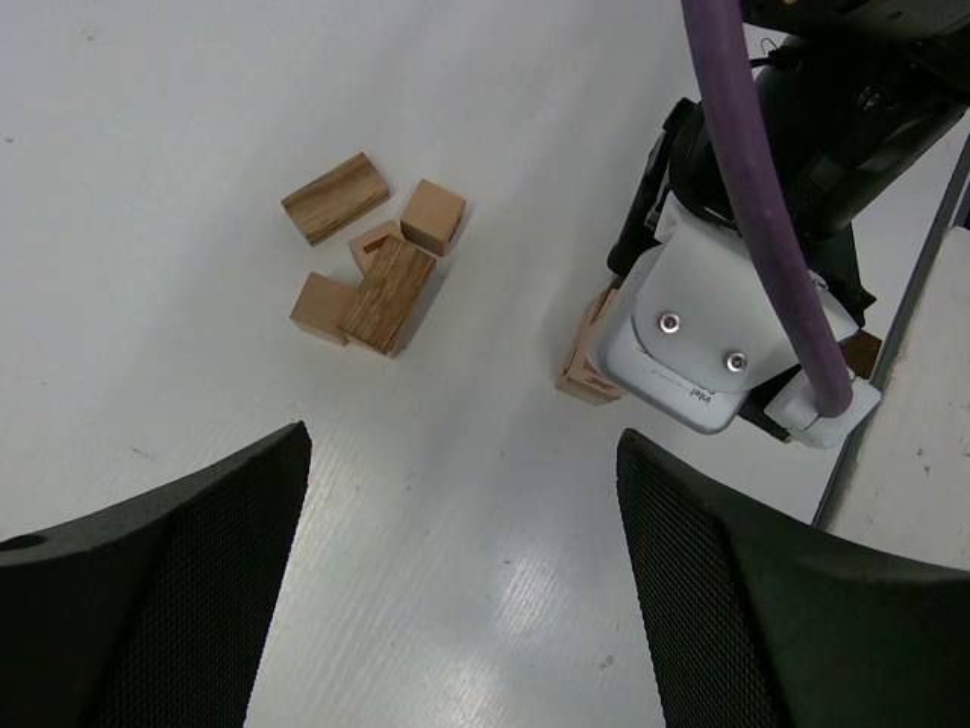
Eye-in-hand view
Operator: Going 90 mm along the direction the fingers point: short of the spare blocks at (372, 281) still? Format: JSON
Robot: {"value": true}
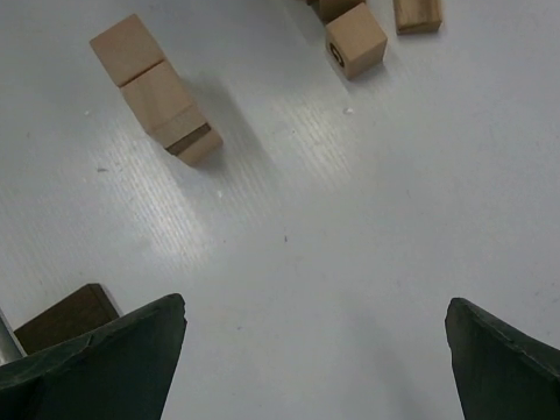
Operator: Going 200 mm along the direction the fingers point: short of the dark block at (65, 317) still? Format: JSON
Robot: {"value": false}
